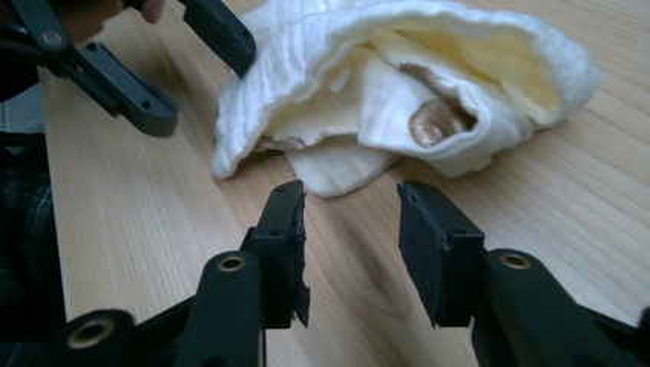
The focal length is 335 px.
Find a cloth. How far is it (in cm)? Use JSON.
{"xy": [399, 85], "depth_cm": 13.4}
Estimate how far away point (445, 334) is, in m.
0.110
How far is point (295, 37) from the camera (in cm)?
14.0
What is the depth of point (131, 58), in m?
0.235
